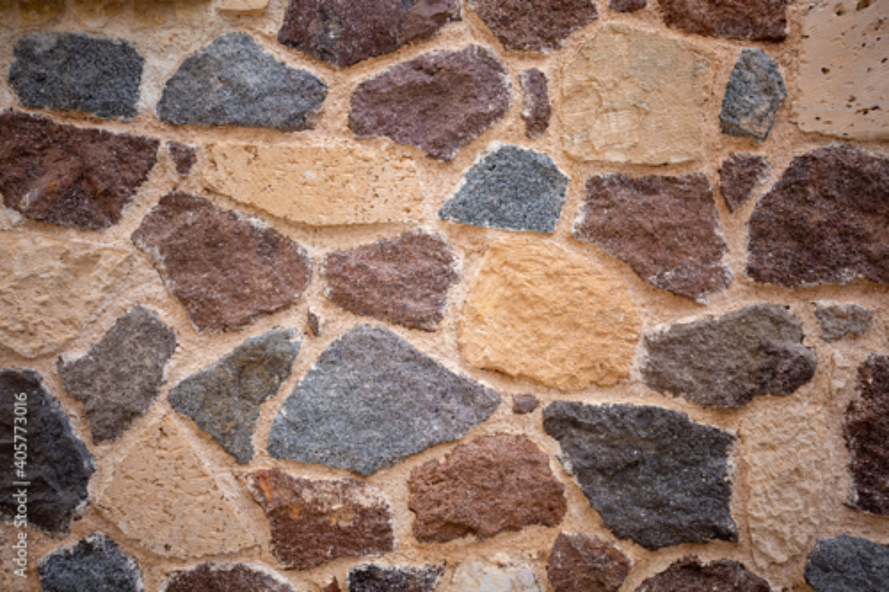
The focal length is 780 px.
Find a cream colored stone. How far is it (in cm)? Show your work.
Position in the image: (317, 182)
Edges: (207, 168), (420, 196)
Apparent size = sqrt((420 - 207)**2 + (196 - 168)**2) = 215 px
Physical size ~ 29.1 cm
Depth = focal length * physical size / apparent size = 780 * 29.1 / 215 = 105.6 cm
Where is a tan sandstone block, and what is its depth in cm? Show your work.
Position in the image: (548, 317)
Edges: (472, 290), (635, 347)
Apparent size = sqrt((635 - 472)**2 + (347 - 290)**2) = 173 px
Physical size ~ 23.6 cm
Depth = focal length * physical size / apparent size = 780 * 23.6 / 173 = 106.4 cm
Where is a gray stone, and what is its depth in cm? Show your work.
Position in the image: (376, 404)
Edges: (272, 424), (491, 390)
Apparent size = sqrt((491 - 272)**2 + (424 - 390)**2) = 222 px
Physical size ~ 29.9 cm
Depth = focal length * physical size / apparent size = 780 * 29.9 / 222 = 105.1 cm
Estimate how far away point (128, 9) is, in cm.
104.4
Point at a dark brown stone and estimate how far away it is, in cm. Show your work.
Position in the image: (221, 262)
Edges: (139, 226), (297, 297)
Apparent size = sqrt((297 - 139)**2 + (297 - 226)**2) = 173 px
Physical size ~ 23.4 cm
Depth = focal length * physical size / apparent size = 780 * 23.4 / 173 = 105.5 cm
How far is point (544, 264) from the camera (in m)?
1.057
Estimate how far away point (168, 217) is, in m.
1.048
